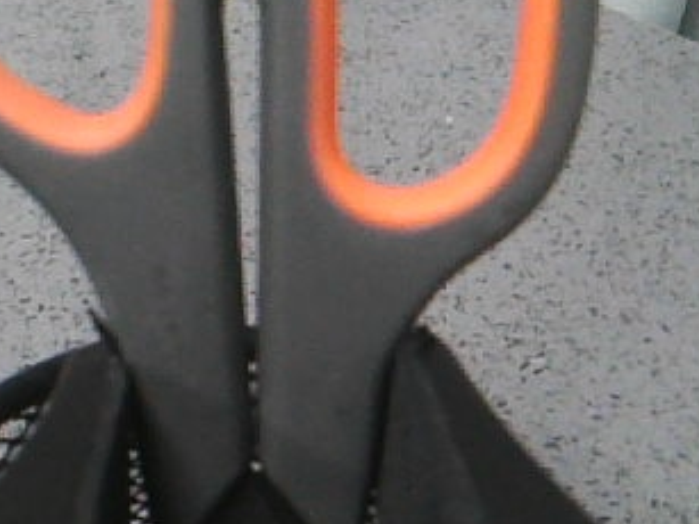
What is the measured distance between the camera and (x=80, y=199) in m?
0.105

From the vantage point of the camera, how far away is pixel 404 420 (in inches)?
3.92

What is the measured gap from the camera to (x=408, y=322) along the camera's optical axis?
0.354 feet

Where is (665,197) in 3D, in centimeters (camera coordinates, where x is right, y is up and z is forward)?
(9.3, 2.0, 33.9)

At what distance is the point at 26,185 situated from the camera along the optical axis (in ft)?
0.341

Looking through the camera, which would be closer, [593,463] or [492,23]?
[593,463]

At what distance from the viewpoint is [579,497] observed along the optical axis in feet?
0.842

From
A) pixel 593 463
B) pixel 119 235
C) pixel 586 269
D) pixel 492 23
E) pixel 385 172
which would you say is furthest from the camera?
pixel 492 23

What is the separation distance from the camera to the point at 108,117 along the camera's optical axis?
0.108m

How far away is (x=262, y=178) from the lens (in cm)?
11.6

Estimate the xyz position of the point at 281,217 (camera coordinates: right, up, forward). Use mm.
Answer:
(-7, 4, 110)

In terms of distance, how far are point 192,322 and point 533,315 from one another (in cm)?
19.8

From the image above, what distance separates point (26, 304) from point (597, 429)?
141mm

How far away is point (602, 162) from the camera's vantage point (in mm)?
349

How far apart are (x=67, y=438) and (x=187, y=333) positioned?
19 mm

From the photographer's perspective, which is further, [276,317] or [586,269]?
[586,269]

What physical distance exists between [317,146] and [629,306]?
0.208 m

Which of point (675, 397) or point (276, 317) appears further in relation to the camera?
point (675, 397)

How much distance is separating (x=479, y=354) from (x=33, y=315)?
0.365 ft

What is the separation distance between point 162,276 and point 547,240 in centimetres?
22.4

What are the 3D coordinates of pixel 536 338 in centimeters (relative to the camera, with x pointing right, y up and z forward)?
(4.7, -1.9, 29.1)

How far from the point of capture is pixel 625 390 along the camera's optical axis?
0.922 ft

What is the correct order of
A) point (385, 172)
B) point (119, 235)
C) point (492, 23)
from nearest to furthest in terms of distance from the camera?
1. point (119, 235)
2. point (385, 172)
3. point (492, 23)
